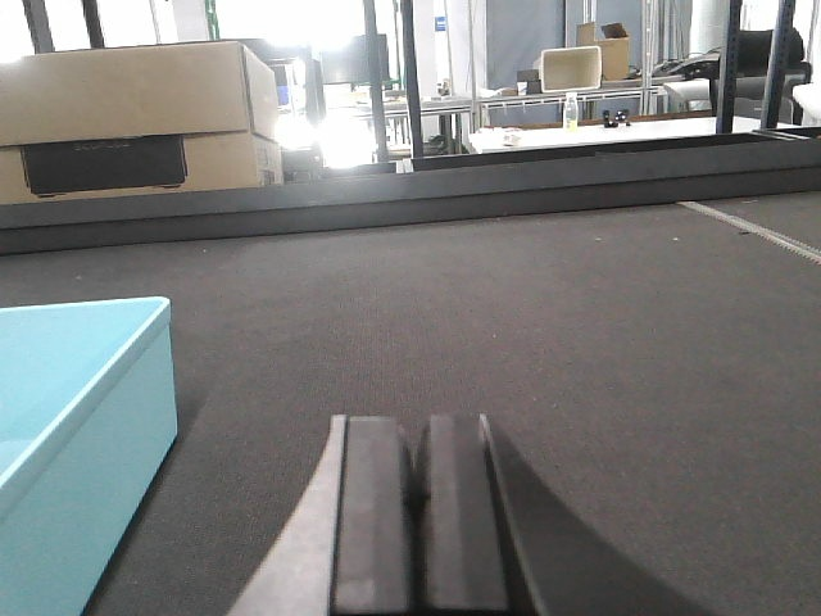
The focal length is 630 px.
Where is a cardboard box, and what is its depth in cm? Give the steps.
Location: (158, 118)
Opposite edges: (132, 48), (142, 193)
Apparent span = sqrt((142 - 132)^2 + (193 - 48)^2) = 145 px
True span: about 20.7 cm
Depth = focal length * true span / apparent span = 630 * 20.7 / 145 = 89.9 cm
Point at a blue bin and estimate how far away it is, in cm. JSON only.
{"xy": [81, 347], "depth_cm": 43.4}
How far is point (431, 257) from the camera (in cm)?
80.2
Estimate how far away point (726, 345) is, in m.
0.508
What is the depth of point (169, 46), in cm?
92.2
